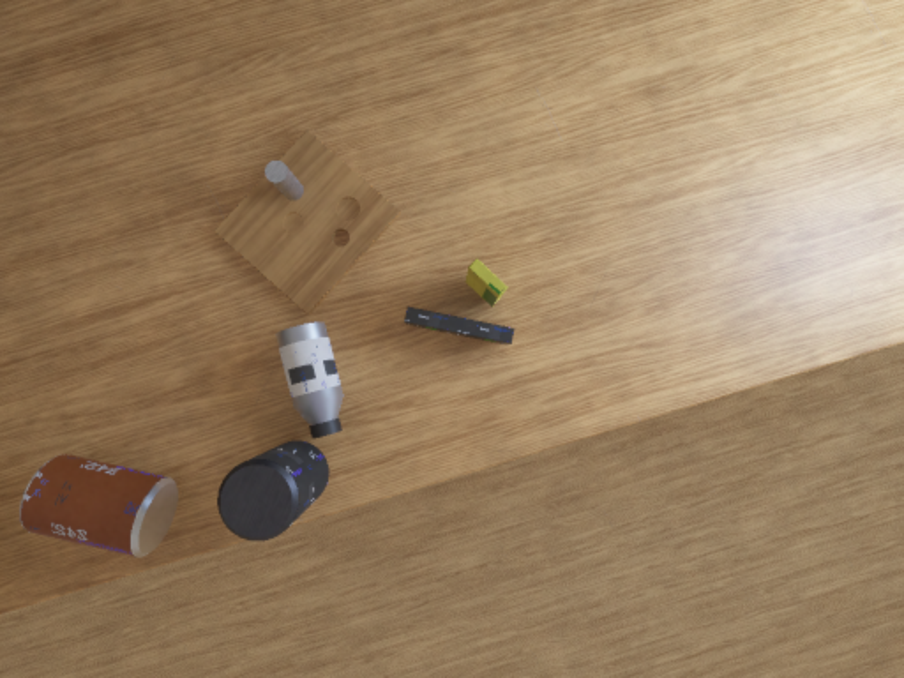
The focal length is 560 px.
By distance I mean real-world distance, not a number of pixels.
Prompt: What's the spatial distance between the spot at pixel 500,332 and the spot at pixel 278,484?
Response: 23.9 cm

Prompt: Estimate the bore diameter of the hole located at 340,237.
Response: 1.8 cm

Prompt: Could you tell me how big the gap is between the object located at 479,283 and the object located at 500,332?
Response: 2.1 cm

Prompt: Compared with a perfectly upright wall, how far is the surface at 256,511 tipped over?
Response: 90°

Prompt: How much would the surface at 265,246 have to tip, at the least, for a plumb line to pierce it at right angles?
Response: 0°

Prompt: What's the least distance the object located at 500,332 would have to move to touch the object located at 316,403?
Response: 7.8 cm

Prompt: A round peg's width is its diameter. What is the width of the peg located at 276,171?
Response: 2.1 cm

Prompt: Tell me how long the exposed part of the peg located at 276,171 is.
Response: 5.7 cm

